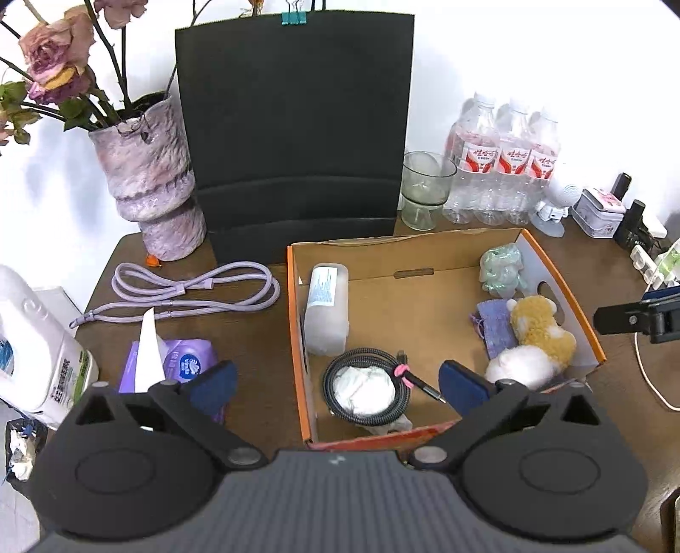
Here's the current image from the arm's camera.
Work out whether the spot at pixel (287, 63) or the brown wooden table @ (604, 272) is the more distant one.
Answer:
The brown wooden table @ (604, 272).
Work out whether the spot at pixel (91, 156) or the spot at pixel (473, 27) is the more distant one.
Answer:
The spot at pixel (91, 156).
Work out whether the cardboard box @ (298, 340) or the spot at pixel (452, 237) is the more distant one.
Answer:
The spot at pixel (452, 237).
